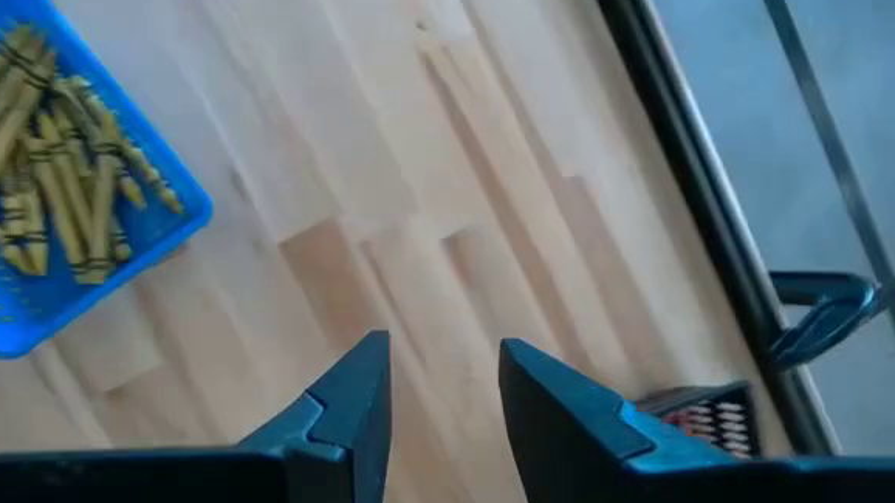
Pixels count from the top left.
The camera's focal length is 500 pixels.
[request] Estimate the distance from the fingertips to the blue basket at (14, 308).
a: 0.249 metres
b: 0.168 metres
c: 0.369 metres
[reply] a
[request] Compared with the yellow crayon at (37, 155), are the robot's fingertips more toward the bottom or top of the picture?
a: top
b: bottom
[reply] b
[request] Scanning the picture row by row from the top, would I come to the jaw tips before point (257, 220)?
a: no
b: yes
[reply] a
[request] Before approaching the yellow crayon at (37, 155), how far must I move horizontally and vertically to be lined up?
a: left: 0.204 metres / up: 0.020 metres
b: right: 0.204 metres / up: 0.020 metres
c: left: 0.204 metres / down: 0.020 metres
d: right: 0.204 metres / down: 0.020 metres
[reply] a
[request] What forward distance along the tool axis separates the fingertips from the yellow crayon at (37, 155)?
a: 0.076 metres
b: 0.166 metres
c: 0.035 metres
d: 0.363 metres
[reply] b
